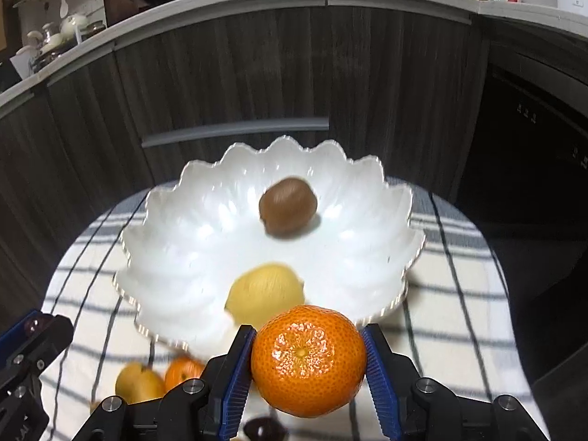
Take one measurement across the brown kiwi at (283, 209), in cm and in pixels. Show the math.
Actual size ≈ 6.2 cm
Opposite edges: (261, 221), (314, 194)
Size in pixels = √((314 - 261)² + (221 - 194)²) = 59 px
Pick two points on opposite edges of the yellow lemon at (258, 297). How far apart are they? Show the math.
Actual size ≈ 6.1 cm
Opposite edges: (230, 315), (297, 275)
Size in pixels = √((297 - 230)² + (315 - 275)²) = 78 px
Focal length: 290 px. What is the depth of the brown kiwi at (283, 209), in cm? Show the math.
Distance = focal length · actual size / size in pixels = 290 · 6.2 / 59 = 30.5 cm
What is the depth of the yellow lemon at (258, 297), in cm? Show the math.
Distance = focal length · actual size / size in pixels = 290 · 6.1 / 78 = 22.7 cm
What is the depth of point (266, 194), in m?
0.30
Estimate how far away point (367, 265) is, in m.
0.27
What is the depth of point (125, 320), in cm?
25.5
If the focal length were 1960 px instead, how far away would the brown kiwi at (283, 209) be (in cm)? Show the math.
Distance = focal length · actual size / size in pixels = 1960 · 6.2 / 59 = 206.0 cm
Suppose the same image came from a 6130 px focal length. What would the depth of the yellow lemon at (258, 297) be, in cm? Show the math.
Distance = focal length · actual size / size in pixels = 6130 · 6.1 / 78 = 479.4 cm
